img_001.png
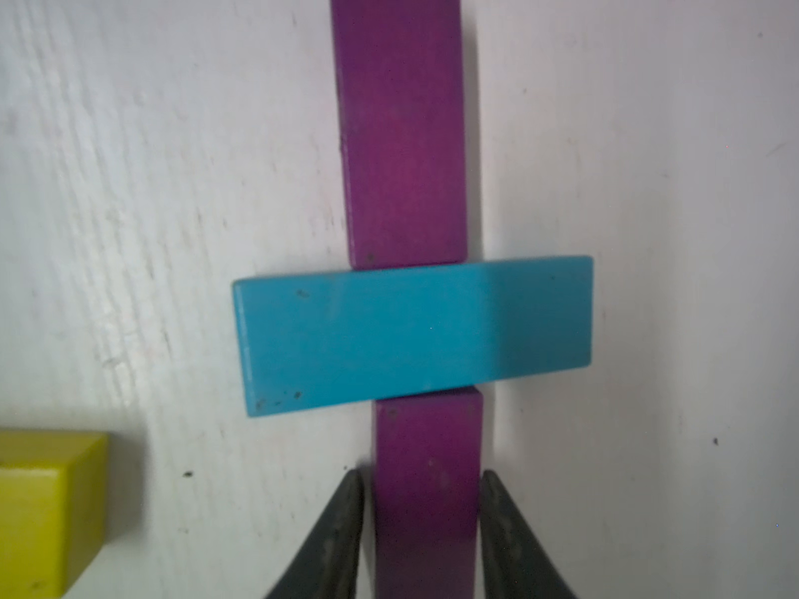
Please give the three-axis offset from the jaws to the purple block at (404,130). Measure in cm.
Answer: Left: 0.3 cm / up: 8.5 cm / forward: 2.2 cm.
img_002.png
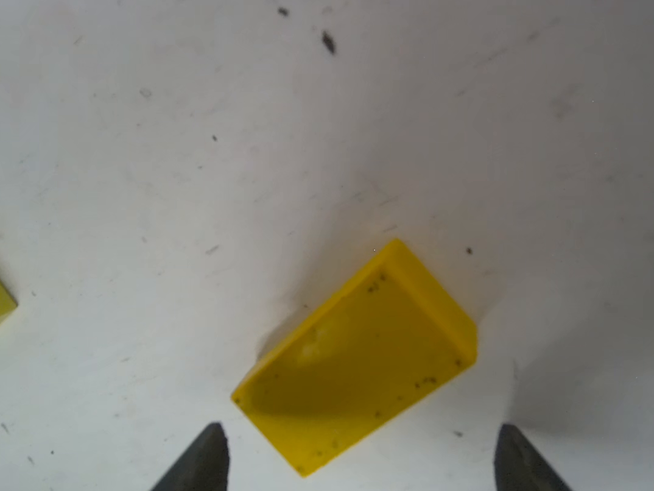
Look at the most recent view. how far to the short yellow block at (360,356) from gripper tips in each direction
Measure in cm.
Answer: Right: 0.1 cm / up: 2.0 cm / forward: 0.6 cm.
